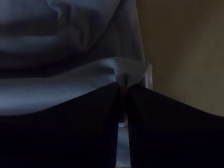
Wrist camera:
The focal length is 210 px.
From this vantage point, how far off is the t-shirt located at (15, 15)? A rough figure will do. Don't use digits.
seventeen centimetres
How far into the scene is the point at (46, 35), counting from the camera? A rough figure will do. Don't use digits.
seventeen centimetres
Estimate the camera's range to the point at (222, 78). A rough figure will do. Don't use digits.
eighteen centimetres
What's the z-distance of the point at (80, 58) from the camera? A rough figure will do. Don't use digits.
eighteen centimetres
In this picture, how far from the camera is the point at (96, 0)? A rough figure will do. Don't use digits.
sixteen centimetres
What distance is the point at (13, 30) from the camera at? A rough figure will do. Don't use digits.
eighteen centimetres
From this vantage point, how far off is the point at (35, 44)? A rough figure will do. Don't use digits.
seventeen centimetres
